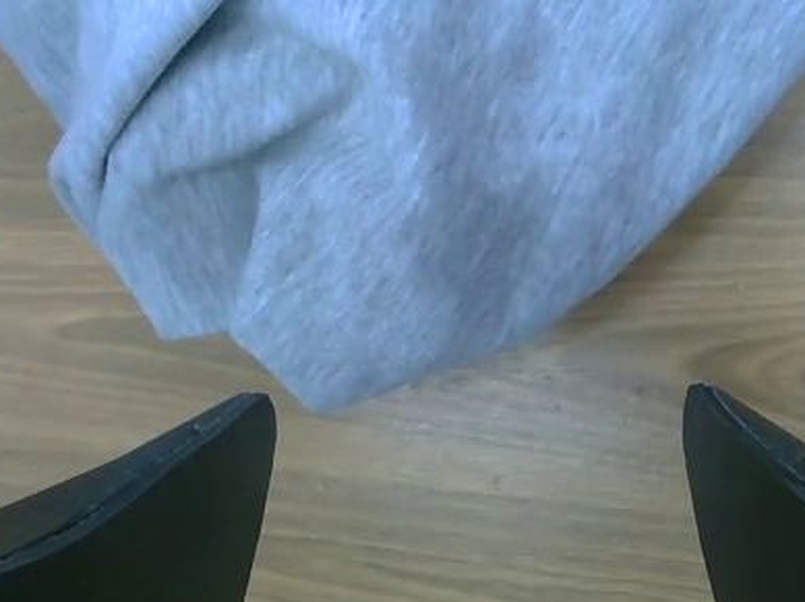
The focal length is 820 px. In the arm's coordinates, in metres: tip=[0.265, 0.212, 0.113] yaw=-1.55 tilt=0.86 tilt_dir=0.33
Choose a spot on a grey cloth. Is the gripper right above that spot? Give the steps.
Grey cloth: pixel (383, 69)
Where the gripper would land: (589, 350)
Error right in the image ≈ -0.027 m
Error up in the image ≈ 0.067 m
Image right, in the arm's axes = (cos(yaw), sin(yaw)) = (cos(-1.55), sin(-1.55)) = (0.021, -1.000)
Image up, in the arm's axes = (-sin(yaw), cos(yaw)) = (1.000, 0.021)
Move = error right × image right + error up × image up = -0.027 × (0.021, -1.000) + 0.067 × (1.000, 0.021) = (0.066, 0.028) m
Goal = tip + move = (0.265, 0.212) + (0.066, 0.028) = (0.331, 0.240) m
Length of the move = √(0.066² + 0.028²) = 0.072 m
Lined up (within 0.02 m)? 0.072 ≥ 0.02, so no
